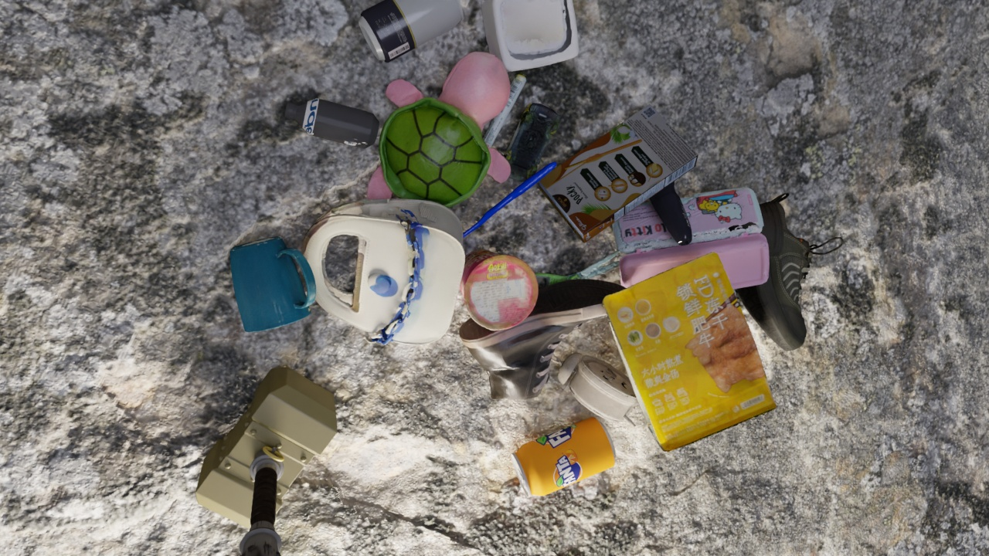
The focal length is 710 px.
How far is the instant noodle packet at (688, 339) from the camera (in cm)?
93.5
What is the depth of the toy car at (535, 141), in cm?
94.0
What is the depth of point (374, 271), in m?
0.835
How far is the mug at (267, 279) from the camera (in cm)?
86.8
